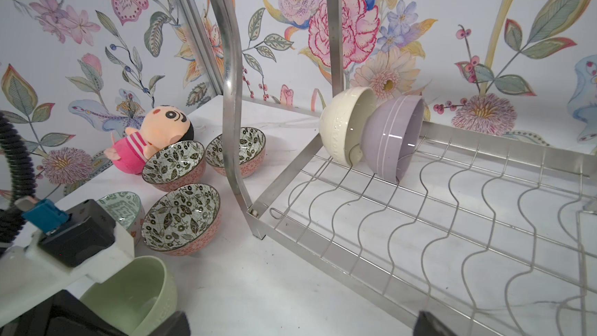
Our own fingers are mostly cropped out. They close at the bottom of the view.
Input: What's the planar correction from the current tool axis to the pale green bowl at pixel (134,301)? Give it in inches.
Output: left by 8.5, down by 6.7
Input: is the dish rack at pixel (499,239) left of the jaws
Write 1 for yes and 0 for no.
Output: 0
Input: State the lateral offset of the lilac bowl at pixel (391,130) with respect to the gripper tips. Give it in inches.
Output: right by 4.6
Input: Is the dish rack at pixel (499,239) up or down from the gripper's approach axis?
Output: down
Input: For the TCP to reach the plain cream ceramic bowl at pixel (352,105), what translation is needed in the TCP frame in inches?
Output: right by 3.0, up by 1.8, forward by 10.5
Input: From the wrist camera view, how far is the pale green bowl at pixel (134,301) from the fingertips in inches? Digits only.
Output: 12.4
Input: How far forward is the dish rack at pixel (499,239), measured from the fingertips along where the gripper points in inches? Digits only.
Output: 6.9
